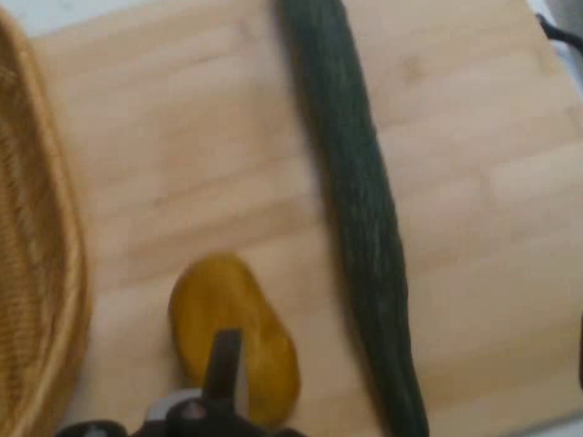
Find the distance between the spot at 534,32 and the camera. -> It's roughly 48.8 centimeters from the lens.
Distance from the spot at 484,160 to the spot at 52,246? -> Around 26.8 centimeters.
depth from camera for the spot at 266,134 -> Somewhere near 48.3 centimeters.
